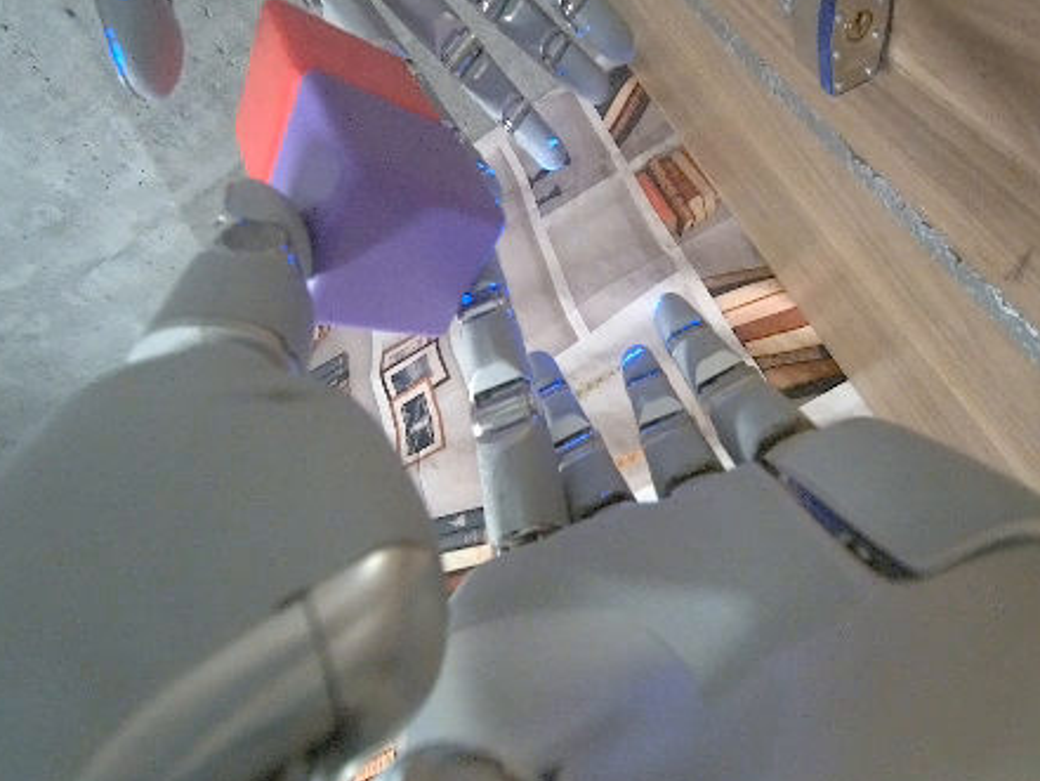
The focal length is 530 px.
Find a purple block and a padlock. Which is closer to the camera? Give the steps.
Purple block: at (397, 189), depth ≈ 11.4 cm
Padlock: at (845, 8), depth ≈ 21.4 cm
Depths: 11.4 < 21.4
Answer: purple block
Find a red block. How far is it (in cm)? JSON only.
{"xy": [300, 74], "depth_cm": 12.2}
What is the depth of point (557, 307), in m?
0.695
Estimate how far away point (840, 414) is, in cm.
51.2
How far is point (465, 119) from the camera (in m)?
0.881
